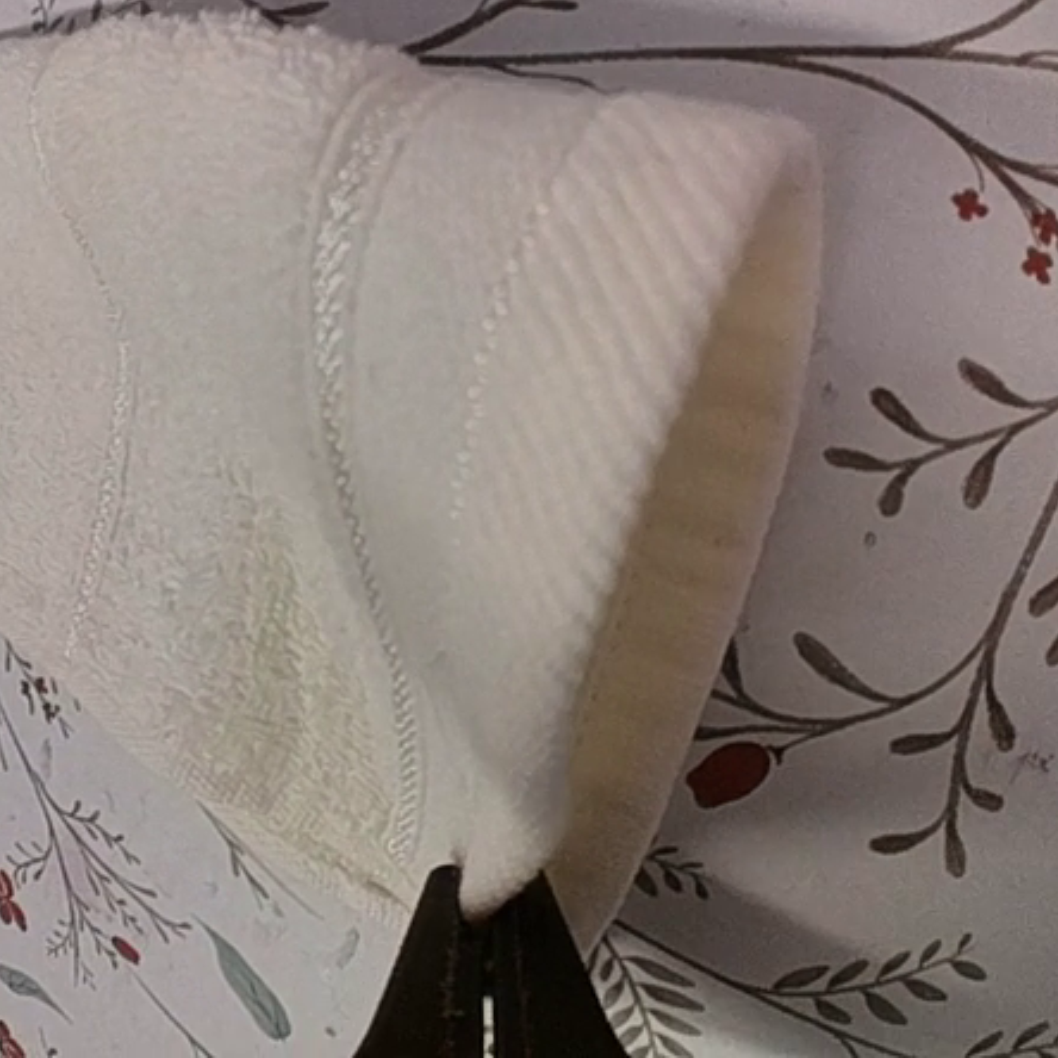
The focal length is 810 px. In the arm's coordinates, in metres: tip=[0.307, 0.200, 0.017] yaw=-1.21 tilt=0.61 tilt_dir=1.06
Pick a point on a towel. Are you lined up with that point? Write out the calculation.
Towel: pixel (327, 389)
Where the gripper would land if lowered straight down: (524, 860)
Offset right in the image ≈ -0.023 m
Offset up in the image ≈ 0.065 m
Image right, in the arm's axes = (cos(yaw), sin(yaw)) = (cos(-1.21), sin(-1.21)) = (0.353, -0.936)
Image up, in the arm's axes = (-sin(yaw), cos(yaw)) = (0.936, 0.353)
Move = offset right × image right + offset up × image up = -0.023 × (0.353, -0.936) + 0.065 × (0.936, 0.353) = (0.053, 0.044) m
Target = tip + move = (0.307, 0.200) + (0.053, 0.044) = (0.360, 0.244) m
Distance to move = √(0.053² + 0.044²) = 0.069 m
Lined up (within 0.02 m)? 0.069 ≥ 0.02, so no
